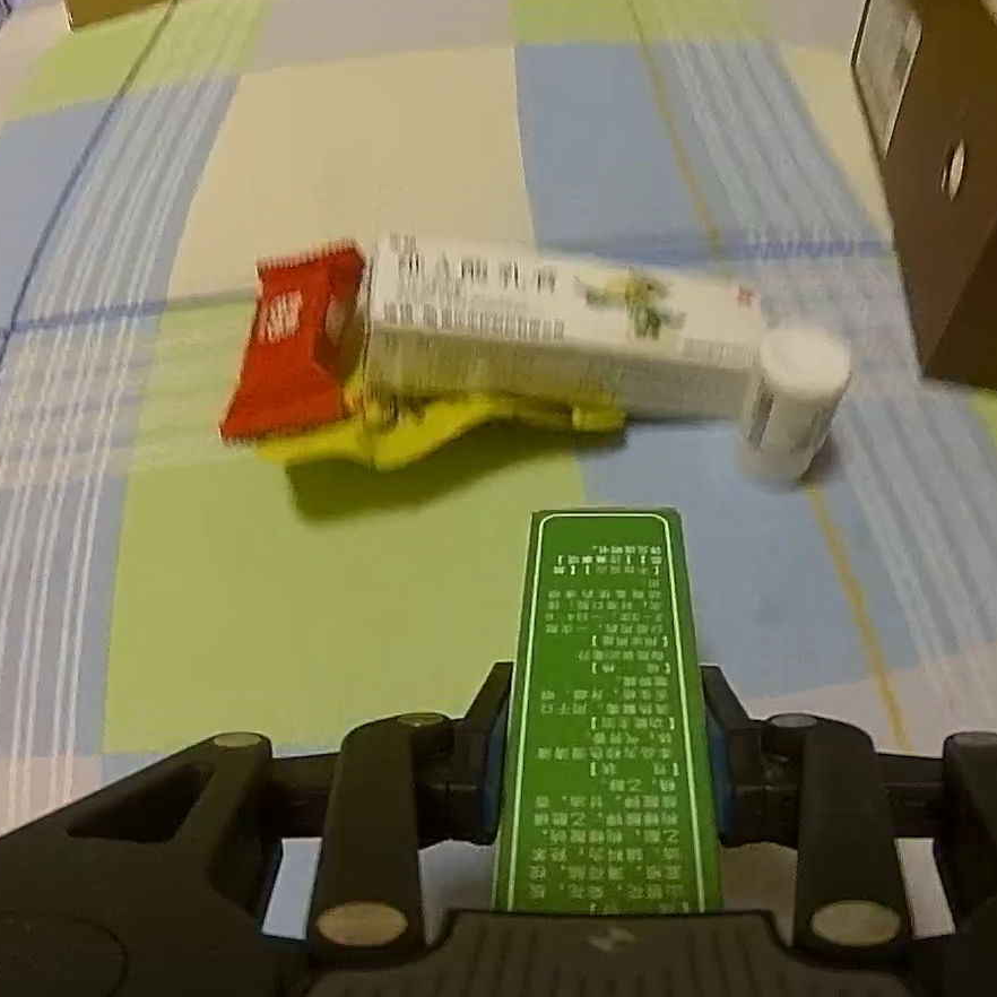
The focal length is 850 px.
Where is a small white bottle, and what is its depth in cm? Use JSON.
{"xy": [792, 397], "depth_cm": 22.8}
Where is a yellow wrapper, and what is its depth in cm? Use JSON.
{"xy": [419, 431], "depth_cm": 23.7}
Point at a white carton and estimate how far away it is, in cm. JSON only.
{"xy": [554, 336], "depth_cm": 23.6}
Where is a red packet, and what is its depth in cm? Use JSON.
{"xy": [294, 348], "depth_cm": 24.9}
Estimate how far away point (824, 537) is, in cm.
25.3
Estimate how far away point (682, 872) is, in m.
0.10
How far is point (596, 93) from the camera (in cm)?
38.2
